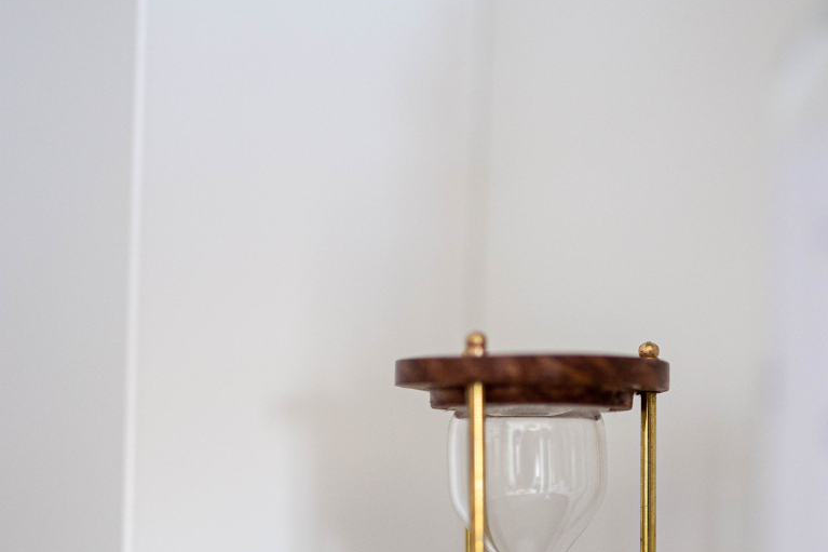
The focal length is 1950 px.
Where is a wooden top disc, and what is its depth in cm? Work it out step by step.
Location: (537, 378)
Edges: (394, 378), (668, 378)
Apparent size = 668 - 394 = 274 px
Actual size: about 7.5 cm
Depth = focal length * actual size / apparent size = 1950 * 7.5 / 274 = 53.4 cm
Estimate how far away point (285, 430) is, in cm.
66.4
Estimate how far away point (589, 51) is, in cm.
67.3
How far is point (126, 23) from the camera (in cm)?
62.6
